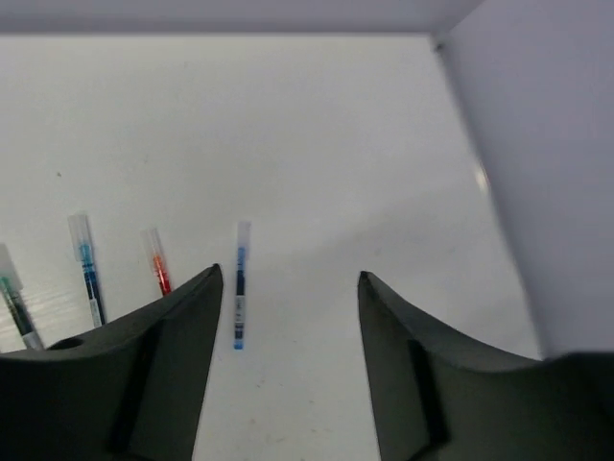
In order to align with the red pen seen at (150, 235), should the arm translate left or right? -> left
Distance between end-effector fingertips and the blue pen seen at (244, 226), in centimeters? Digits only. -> 29.7
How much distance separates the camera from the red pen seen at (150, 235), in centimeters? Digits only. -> 38.9
